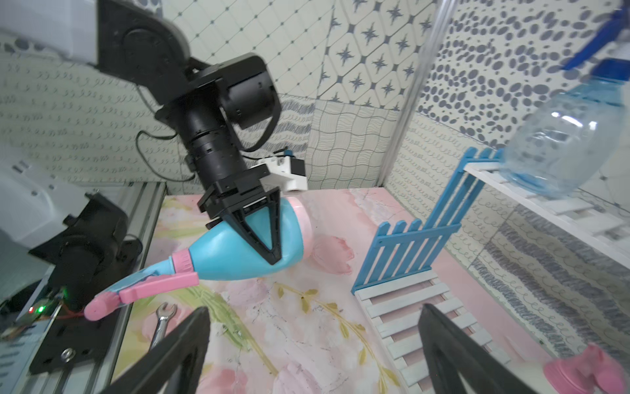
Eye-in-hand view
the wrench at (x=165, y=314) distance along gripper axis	16 cm
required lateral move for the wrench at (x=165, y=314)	left
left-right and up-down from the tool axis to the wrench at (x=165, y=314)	left: 23 cm, down: 22 cm
